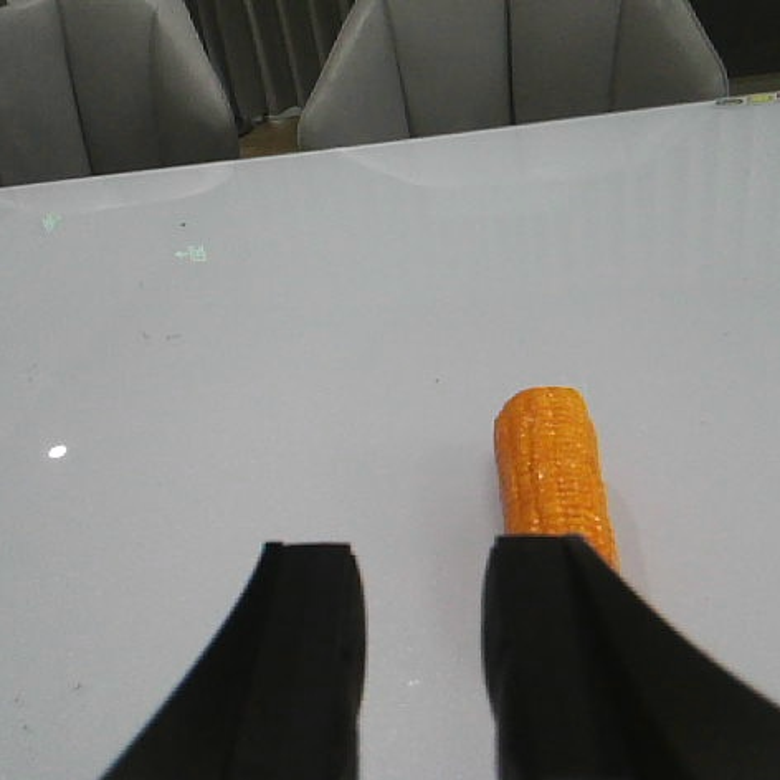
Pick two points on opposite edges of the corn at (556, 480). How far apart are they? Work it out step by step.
Actual size ≈ 3.9 cm
Edge pixels: (500, 491), (599, 473)
Size in pixels = sqrt((599 - 500)^2 + (491 - 473)^2) = 101 px
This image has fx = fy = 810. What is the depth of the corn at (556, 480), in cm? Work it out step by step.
Depth = focal length * actual size / size in pixels = 810 * 3.9 / 101 = 31.3 cm
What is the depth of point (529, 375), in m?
0.444
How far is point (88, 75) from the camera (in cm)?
113.2
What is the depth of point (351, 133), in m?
0.946
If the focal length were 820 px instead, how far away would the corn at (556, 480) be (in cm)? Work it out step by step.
Depth = focal length * actual size / size in pixels = 820 * 3.9 / 101 = 31.7 cm
